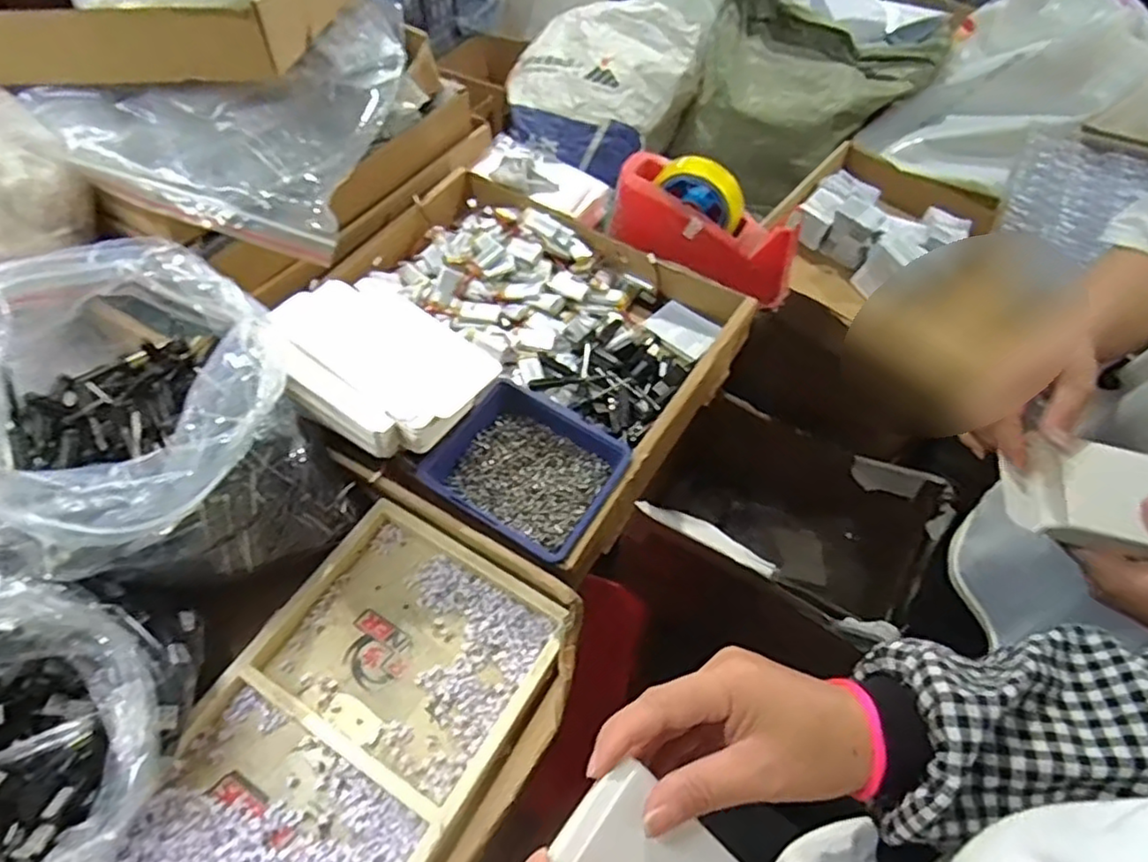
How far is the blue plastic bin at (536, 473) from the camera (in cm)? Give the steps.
Edges: (458, 424), (597, 514)
Physical span ≈ 14.0 cm
Apparent span = √((597 - 458)² + (514 - 424)²) = 166 px
Focal length ≈ 660 px
Distance = focal length × physical span / apparent span = 660 × 14.0 / 166 = 55.7 cm
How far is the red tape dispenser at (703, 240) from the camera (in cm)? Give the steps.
Edges: (616, 188), (790, 267)
Physical span ≈ 20.0 cm
Apparent span = √((790 - 616)² + (267 - 188)²) = 191 px
Distance = focal length × physical span / apparent span = 660 × 20.0 / 191 = 69.1 cm
